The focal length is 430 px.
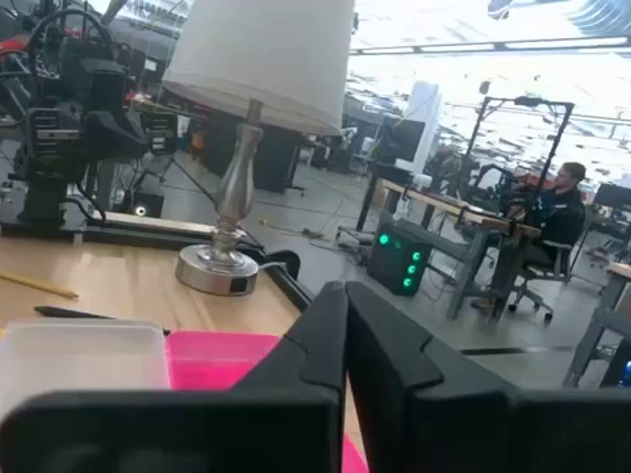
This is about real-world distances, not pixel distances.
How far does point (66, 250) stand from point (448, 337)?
8.997 feet

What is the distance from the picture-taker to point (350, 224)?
495.1 centimetres

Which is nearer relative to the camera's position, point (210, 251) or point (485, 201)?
point (210, 251)

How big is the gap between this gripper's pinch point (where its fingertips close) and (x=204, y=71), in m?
0.491

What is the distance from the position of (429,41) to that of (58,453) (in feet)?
18.693

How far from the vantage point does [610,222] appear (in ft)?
14.868

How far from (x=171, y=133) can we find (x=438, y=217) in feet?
11.440

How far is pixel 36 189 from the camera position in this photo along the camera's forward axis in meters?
0.635

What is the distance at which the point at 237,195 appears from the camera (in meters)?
0.626

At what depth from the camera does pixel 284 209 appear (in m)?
5.009

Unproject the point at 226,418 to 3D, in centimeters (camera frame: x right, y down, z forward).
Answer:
(-0.7, 1.4, 3.3)

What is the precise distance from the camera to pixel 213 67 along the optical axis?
1.708 feet

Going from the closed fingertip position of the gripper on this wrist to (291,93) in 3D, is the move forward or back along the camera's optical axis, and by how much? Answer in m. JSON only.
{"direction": "forward", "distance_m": 0.426}

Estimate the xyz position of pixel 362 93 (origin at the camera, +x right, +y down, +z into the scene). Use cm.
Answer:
(57.8, -177.8, 531.0)

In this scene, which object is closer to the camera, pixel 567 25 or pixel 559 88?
pixel 567 25

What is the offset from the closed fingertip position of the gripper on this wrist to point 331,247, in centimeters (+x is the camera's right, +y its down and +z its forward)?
(15.5, 9.5, 422.5)

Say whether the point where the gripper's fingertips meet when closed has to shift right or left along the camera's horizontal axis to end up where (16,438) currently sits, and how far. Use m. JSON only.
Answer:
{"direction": "left", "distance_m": 0.033}

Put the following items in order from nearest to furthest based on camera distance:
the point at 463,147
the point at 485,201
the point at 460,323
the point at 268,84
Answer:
1. the point at 268,84
2. the point at 460,323
3. the point at 485,201
4. the point at 463,147

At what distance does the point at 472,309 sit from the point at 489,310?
0.187 metres

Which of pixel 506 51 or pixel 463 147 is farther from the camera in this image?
pixel 506 51

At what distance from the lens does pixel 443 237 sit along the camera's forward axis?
361.2 centimetres

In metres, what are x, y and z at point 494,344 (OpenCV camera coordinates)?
(1.277, 0.773, 3.046)

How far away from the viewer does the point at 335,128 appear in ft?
1.954

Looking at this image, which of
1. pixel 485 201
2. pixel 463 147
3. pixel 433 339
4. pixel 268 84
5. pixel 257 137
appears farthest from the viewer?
pixel 463 147

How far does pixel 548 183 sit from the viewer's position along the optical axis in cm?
361.3

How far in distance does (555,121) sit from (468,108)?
38.49 inches

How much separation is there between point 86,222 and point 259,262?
294mm
